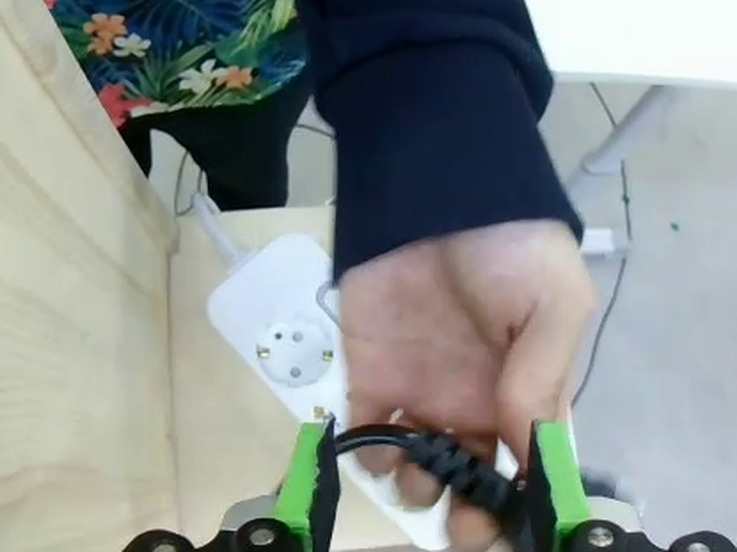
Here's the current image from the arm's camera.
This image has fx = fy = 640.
The surface at [659, 410] and the surface at [29, 409] sit about 1.411 m from each other.
The z-distance from the camera to the surface at [411, 208] is 0.197 m.
The depth at the surface at [29, 409] is 0.168 m.
The photo places the surface at [23, 485] at a depth of 0.157 m.
The surface at [691, 50] and the surface at [411, 208] are 0.471 m apart.
The surface at [641, 251] lies at roughly 1.433 m from the camera.
Measured from the camera, the farther of the surface at [691, 50] and the surface at [480, 180] is the surface at [691, 50].
